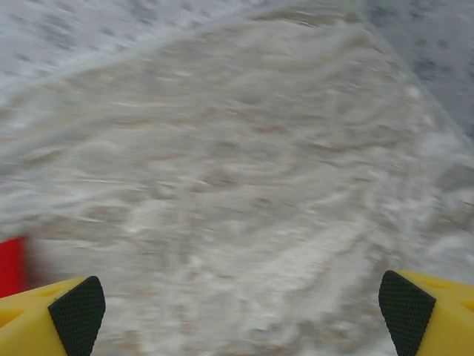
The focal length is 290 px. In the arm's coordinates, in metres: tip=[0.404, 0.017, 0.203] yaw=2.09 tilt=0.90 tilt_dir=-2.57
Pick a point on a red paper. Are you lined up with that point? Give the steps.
Red paper: at (12, 264)
Going straight down, the gripper lands at: (254, 308)
Offset right in the picture ≈ -0.228 m
Offset up in the picture ≈ 0.040 m
Picture right, in the arm's axes = (cos(yaw), sin(yaw)) = (cos(2.09), sin(2.09)) = (-0.496, 0.868)
Picture up, in the arm's axes = (-sin(yaw), cos(yaw)) = (-0.868, -0.496)
Move = offset right × picture right + offset up × picture up = -0.228 × (-0.496, 0.868) + 0.040 × (-0.868, -0.496) = (0.078, -0.218) m
New position = tip + move = (0.404, 0.017) + (0.078, -0.218) = (0.482, -0.201) m
Length of the move = √(0.078² + (-0.218)²) = 0.232 m
Lined up (within 0.02 m)? 0.232 ≥ 0.02, so no
